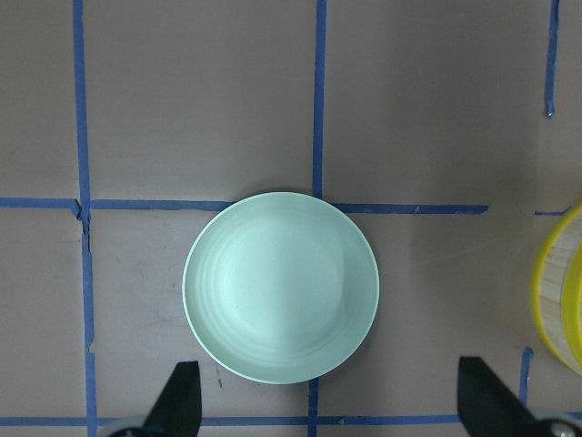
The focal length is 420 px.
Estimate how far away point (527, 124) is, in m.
0.451
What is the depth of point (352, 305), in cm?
45.2
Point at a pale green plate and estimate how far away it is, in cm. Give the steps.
Location: (282, 282)
Opposite edges: (183, 287), (378, 287)
Size in pixels = 378 - 183 = 195 px
True size ≈ 19.9 cm
Depth = focal length · true size / size in pixels = 420 · 19.9 / 195 = 42.9 cm
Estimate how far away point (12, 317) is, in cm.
44.4
